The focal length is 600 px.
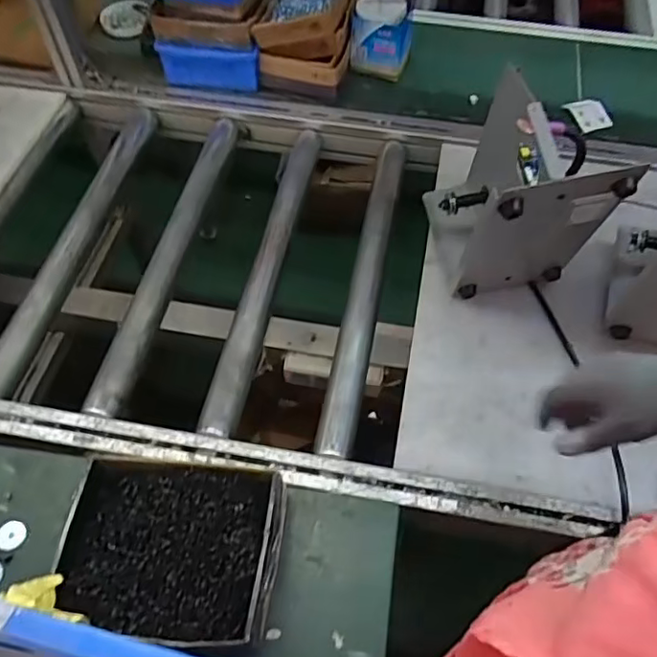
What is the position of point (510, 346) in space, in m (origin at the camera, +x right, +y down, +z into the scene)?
(0.242, 0.024, 0.793)

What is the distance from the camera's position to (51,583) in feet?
1.73

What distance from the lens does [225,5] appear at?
3.239 ft

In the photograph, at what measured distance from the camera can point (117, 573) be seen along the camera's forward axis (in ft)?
1.91

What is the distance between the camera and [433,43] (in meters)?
1.24

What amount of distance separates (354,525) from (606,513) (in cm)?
28.4

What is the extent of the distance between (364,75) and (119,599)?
96.0cm

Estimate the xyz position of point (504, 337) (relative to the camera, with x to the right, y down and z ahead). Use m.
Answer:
(0.236, 0.013, 0.806)

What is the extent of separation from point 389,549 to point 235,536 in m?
0.17

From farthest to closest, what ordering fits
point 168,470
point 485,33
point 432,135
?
point 485,33 > point 432,135 > point 168,470

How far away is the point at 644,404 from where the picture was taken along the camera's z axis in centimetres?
45.6

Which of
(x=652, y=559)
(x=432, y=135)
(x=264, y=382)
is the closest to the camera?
(x=652, y=559)

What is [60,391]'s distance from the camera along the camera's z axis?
3.481 ft

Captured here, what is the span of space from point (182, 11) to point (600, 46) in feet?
2.62

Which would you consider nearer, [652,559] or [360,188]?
[652,559]

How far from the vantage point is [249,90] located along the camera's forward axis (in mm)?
1104

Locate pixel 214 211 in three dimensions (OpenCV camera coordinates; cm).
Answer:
(-34.9, -35.7, 188.1)

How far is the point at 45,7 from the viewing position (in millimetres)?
950

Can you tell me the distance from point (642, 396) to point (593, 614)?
0.26 meters

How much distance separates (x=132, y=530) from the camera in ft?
1.98

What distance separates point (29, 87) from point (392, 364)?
0.81 m

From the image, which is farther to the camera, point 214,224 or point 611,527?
point 214,224
